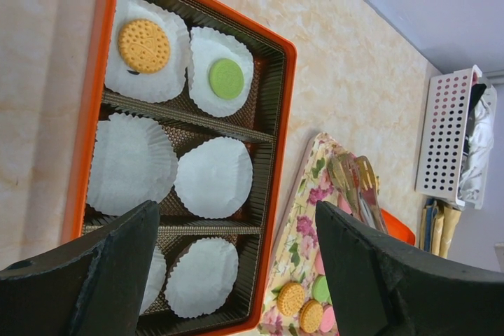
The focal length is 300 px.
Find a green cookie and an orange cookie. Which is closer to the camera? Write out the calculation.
Green cookie: pixel (225, 73), depth ≈ 34.0 cm
Orange cookie: pixel (143, 42), depth ≈ 27.9 cm
Compare the depths: 27.9 < 34.0
Closer: orange cookie
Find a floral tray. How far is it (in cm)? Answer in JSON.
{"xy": [295, 250], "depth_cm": 44.4}
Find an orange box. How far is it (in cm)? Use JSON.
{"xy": [271, 41], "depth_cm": 33.2}
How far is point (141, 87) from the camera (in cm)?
29.0
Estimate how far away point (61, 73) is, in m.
0.254
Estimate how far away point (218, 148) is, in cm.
33.7
